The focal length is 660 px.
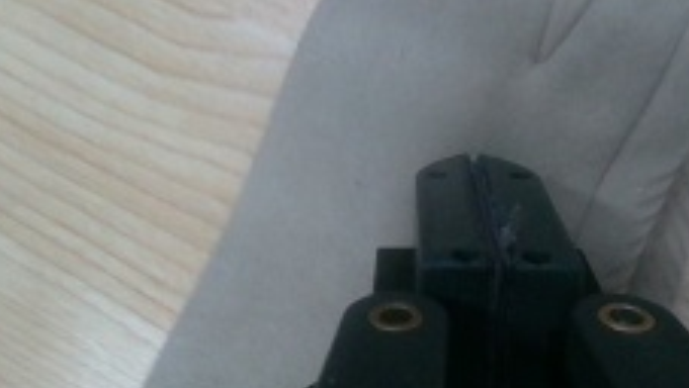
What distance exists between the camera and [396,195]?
5.28 inches

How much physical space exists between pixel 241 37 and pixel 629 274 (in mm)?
113

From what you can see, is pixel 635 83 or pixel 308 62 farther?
pixel 308 62

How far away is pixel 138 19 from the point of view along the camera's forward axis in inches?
7.27

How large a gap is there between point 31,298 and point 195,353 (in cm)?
4.6

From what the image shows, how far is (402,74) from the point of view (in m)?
0.144

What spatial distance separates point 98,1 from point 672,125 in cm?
15.4

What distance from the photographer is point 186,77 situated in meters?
0.174

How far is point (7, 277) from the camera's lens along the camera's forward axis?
0.166 meters

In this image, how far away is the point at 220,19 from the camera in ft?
0.585

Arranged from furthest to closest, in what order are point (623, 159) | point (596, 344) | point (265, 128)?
point (265, 128), point (623, 159), point (596, 344)

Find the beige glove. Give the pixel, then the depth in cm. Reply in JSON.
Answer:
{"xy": [493, 34], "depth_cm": 14.2}

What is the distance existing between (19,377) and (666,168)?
0.479 feet

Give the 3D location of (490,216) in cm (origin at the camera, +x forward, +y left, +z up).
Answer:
(8.6, -1.9, -0.3)

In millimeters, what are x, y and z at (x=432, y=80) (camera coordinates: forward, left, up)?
(139, -19, 24)

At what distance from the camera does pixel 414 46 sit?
147 mm

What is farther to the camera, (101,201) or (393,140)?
(101,201)

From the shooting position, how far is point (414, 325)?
0.070 metres
